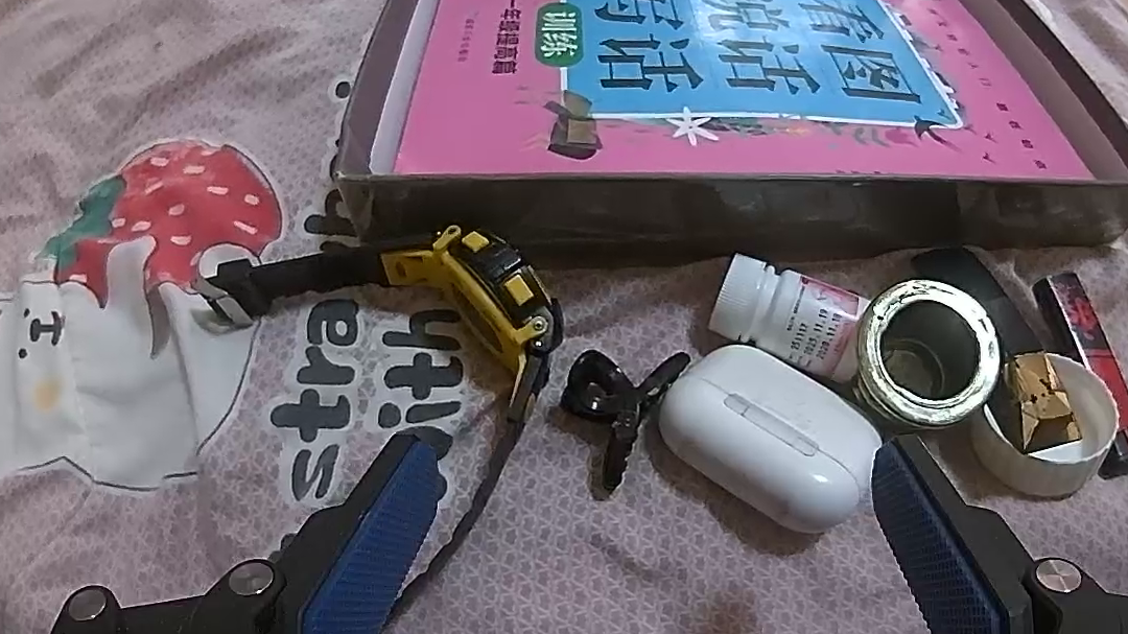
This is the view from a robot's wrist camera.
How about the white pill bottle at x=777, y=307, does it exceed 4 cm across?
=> Nope.
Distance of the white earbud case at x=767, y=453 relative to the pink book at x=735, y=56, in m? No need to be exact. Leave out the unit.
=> 0.17
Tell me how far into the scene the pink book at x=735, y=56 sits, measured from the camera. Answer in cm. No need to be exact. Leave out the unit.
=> 26
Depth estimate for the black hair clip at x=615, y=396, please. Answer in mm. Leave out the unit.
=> 169
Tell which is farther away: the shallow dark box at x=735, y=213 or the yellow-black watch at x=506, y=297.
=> shallow dark box
